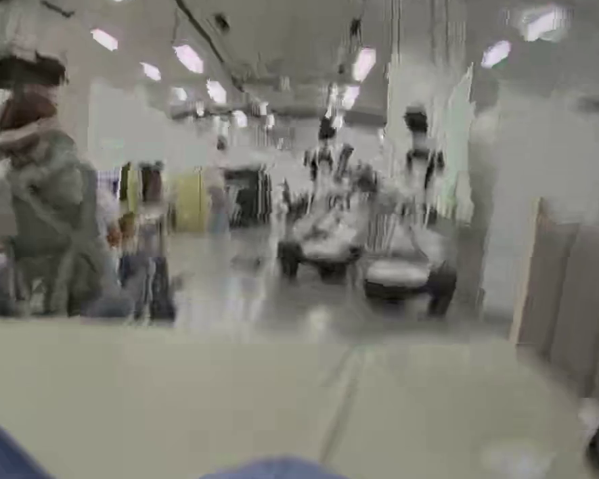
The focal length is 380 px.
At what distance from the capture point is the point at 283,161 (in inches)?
290.04

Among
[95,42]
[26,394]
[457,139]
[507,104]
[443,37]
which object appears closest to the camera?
[26,394]

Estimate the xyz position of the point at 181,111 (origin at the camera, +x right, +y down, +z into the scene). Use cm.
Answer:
(-225.5, -261.7, 727.7)

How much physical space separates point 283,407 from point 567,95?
25.639 ft

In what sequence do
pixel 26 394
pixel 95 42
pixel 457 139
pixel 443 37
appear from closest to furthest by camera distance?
pixel 26 394, pixel 457 139, pixel 443 37, pixel 95 42

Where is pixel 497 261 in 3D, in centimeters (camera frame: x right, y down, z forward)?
(151.6, 10.1, 273.2)

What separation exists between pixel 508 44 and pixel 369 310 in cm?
583.7

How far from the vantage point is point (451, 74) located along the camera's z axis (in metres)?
5.35

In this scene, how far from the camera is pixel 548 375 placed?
28.33 inches

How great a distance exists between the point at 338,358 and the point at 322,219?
3.01 m

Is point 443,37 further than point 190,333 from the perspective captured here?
Yes

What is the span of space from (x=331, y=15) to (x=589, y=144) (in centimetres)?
551.1

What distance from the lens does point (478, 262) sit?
2963mm

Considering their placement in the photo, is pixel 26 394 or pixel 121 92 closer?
pixel 26 394

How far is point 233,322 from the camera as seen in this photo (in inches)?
96.18

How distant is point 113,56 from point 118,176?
5.92 metres

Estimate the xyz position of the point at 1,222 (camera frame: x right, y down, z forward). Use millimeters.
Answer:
(-908, -113, 975)

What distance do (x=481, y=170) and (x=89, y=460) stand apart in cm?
339.7

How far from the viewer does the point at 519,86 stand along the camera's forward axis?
5.85 metres

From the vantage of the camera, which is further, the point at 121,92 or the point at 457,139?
the point at 121,92

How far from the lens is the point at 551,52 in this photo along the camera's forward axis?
5.69m

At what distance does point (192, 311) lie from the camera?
2.62 metres

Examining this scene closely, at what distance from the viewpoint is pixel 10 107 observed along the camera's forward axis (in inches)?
34.55
